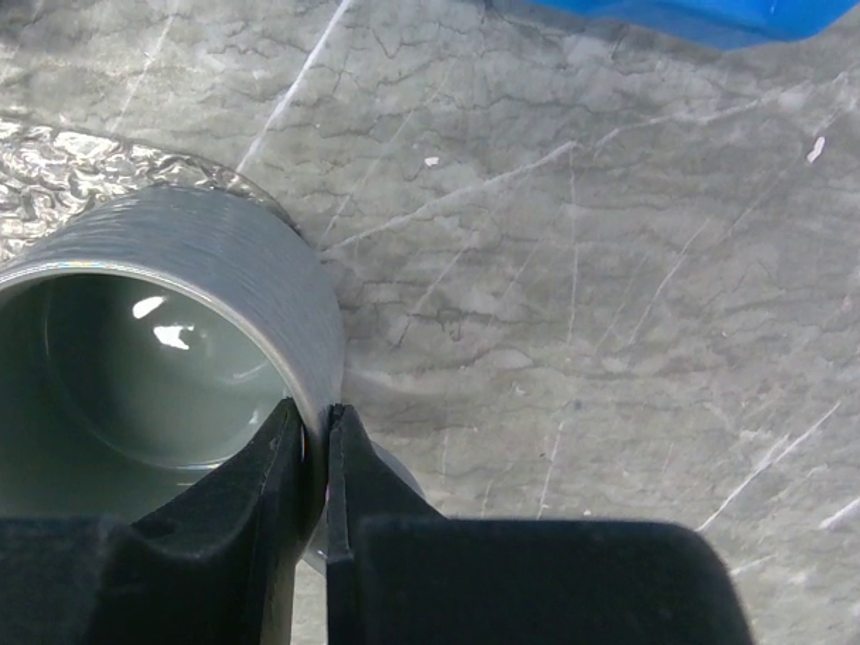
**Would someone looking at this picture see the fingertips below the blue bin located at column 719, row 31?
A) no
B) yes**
B)

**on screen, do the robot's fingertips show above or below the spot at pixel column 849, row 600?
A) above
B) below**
A)

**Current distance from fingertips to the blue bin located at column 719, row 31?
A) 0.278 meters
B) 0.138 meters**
B)

